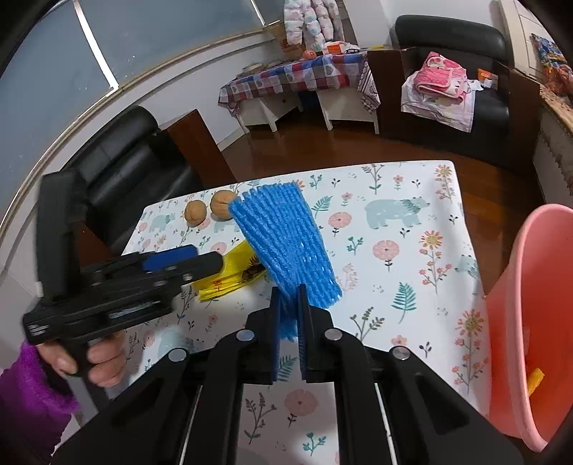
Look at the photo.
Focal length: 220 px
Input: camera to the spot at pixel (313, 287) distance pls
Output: It's about 12.2 cm away.
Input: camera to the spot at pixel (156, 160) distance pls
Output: It's about 113.7 cm away.
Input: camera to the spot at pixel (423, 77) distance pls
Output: It's about 68.5 cm away.
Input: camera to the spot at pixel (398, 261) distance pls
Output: It's about 16.9 cm away.
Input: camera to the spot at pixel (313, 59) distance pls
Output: It's about 99.7 cm away.
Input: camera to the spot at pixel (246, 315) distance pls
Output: It's about 18.6 cm away.
